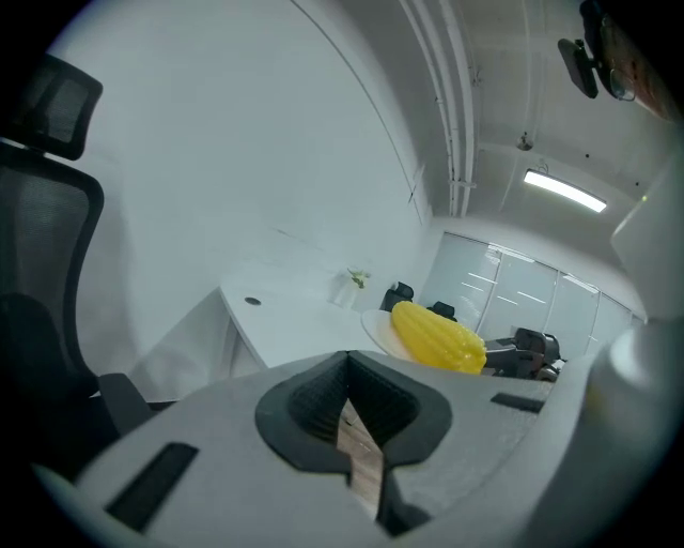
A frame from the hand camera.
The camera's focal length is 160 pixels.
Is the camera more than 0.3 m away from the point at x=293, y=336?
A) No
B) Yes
B)
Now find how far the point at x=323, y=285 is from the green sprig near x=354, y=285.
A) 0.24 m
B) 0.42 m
A)
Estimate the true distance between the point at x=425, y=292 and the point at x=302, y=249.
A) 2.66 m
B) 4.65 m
A)
